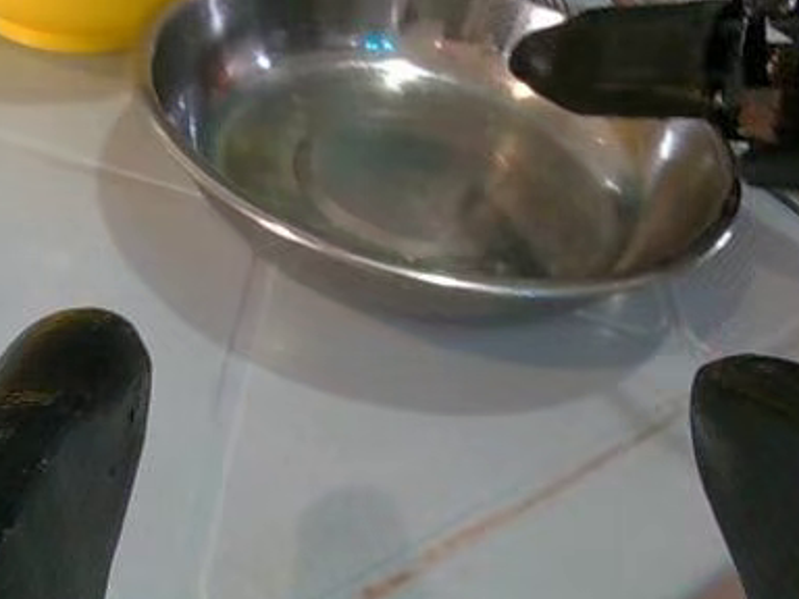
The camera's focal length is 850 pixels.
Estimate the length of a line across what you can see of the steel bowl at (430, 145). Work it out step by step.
True size ≈ 15.4 cm
Edge pixels: (144, 84), (736, 211)
Apparent size = √((736 − 144)² + (211 − 84)²) = 605 px
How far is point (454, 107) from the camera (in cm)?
27.8
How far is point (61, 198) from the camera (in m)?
0.221
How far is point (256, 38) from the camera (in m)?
0.260
